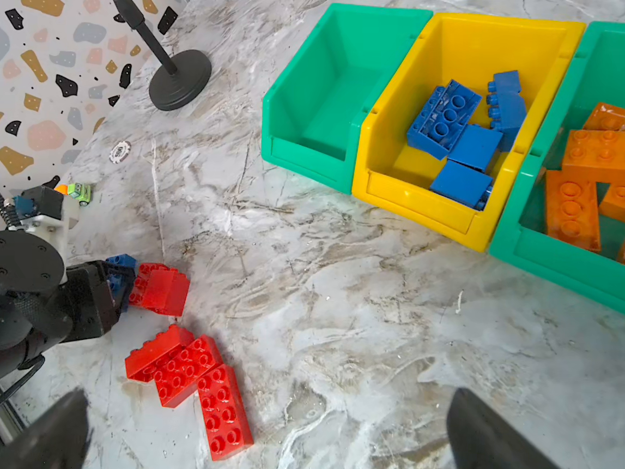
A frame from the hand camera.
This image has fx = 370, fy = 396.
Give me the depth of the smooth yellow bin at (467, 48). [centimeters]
Around 34.9 cm
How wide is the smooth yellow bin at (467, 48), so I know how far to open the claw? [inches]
Around 4.8 in
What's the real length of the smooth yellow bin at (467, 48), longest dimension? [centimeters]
Around 18.2 cm
